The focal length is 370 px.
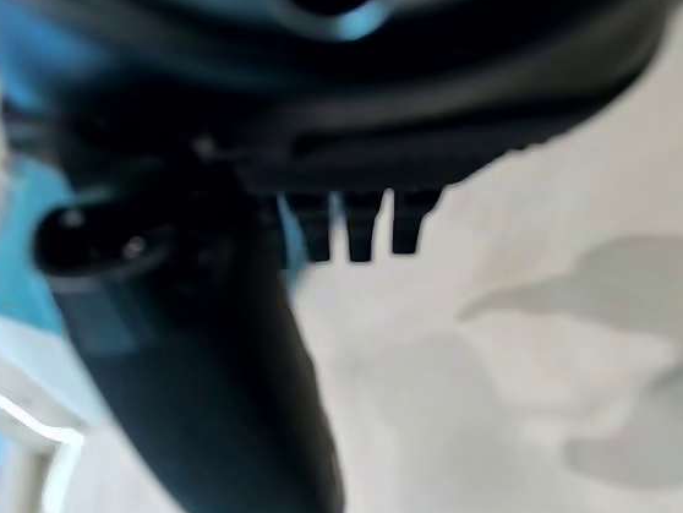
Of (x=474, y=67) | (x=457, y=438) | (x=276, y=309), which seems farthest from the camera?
(x=457, y=438)

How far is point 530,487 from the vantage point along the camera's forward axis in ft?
0.792

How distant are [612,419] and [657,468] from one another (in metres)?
0.031

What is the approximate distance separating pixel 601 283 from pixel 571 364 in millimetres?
59

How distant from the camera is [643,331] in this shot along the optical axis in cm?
22.1

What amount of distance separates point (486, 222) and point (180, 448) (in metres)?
0.310

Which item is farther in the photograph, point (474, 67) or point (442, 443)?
point (442, 443)

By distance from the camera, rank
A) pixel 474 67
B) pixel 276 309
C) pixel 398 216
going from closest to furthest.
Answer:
pixel 474 67 < pixel 276 309 < pixel 398 216

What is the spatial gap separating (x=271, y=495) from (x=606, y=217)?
11.03 inches

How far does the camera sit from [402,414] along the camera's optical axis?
33.4cm

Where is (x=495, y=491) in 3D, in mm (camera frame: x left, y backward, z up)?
(-109, -257, -167)

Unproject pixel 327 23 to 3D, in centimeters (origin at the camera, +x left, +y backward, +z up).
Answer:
(0.2, -4.8, 2.9)

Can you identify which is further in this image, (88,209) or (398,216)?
(398,216)

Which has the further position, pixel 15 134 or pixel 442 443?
pixel 442 443

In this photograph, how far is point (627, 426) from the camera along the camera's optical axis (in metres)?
0.213

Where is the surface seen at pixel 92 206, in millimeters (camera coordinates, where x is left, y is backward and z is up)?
(40, -62, 8)

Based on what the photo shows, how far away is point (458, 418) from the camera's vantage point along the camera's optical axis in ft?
0.960

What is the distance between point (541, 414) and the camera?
9.82 inches

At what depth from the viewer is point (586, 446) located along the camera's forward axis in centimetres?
22.5

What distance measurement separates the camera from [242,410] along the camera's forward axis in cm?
7.0

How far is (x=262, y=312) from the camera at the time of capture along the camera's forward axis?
0.227 ft

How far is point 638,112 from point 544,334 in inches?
6.87
